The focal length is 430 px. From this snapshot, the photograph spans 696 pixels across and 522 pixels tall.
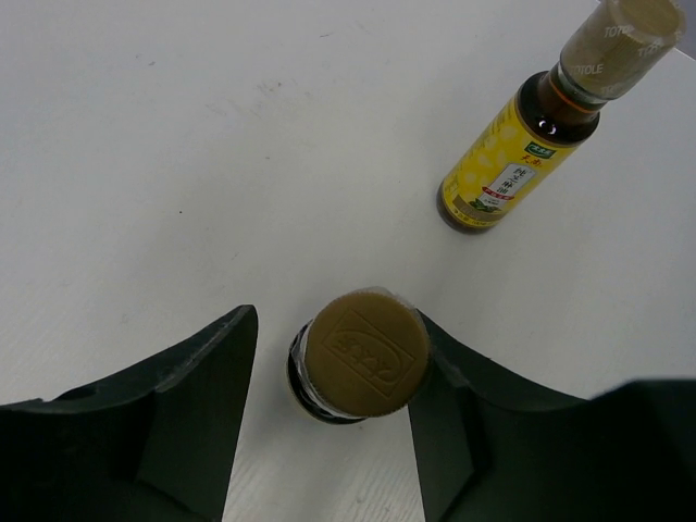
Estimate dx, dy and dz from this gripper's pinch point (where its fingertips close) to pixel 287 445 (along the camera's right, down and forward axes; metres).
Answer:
(-0.024, 0.076, 0.073)

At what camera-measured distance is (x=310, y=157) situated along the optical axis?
0.273m

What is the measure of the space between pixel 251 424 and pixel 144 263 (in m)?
0.108

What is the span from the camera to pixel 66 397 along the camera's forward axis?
75 mm

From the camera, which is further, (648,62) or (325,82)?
(325,82)

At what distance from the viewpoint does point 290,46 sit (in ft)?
0.973

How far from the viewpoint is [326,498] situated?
21.8 cm

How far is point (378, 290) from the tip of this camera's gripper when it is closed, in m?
0.107

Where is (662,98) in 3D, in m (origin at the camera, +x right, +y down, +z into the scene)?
(0.248, -0.132, 0.327)

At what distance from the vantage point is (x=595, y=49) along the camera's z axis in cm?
14.2

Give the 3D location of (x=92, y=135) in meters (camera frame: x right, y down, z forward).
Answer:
(-0.154, -0.082, 0.259)

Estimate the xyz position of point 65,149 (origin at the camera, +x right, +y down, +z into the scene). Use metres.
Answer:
(-0.168, -0.072, 0.254)

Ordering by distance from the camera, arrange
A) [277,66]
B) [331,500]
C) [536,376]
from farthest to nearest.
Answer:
1. [277,66]
2. [536,376]
3. [331,500]

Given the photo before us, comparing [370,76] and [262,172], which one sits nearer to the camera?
[262,172]

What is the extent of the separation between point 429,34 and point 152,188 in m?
0.228

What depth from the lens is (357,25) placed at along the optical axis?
1.014ft

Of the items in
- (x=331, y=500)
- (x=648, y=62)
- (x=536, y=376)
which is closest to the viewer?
(x=648, y=62)

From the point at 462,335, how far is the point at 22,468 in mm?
231

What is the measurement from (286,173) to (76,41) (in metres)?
0.166

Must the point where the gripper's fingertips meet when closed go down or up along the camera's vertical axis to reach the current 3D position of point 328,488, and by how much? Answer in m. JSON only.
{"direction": "down", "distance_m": 0.098}

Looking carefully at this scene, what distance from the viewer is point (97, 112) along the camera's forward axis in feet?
0.865

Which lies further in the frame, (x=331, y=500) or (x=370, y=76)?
(x=370, y=76)

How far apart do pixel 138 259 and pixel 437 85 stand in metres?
0.231

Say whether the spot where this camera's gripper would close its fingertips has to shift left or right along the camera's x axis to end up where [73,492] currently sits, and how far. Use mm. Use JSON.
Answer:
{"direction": "left", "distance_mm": 31}

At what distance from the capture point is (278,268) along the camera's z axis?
0.818 feet

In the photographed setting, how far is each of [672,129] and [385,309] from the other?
34.9cm

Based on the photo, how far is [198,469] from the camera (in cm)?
9.4
